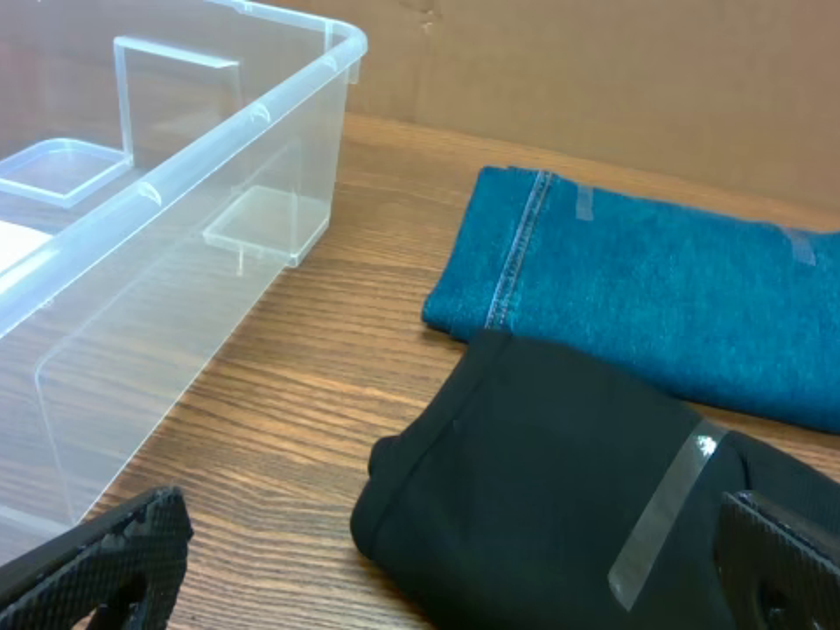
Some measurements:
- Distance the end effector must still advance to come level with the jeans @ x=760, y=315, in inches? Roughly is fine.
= 9
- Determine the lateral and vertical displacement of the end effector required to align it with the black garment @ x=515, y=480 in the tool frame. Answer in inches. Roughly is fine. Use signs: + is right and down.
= (1, 4)
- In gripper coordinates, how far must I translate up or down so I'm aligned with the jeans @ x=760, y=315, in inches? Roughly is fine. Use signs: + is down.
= 3
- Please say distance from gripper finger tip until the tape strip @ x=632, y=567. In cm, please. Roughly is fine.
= 15
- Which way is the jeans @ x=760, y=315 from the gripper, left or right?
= right
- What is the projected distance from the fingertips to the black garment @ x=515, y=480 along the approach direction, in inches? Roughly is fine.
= 4
